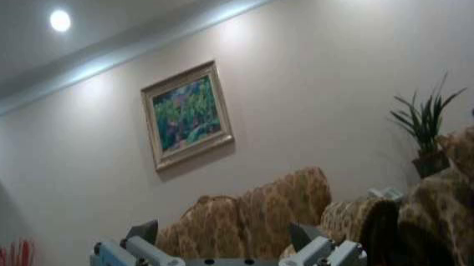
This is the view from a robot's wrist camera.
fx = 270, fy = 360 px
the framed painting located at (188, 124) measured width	81 cm
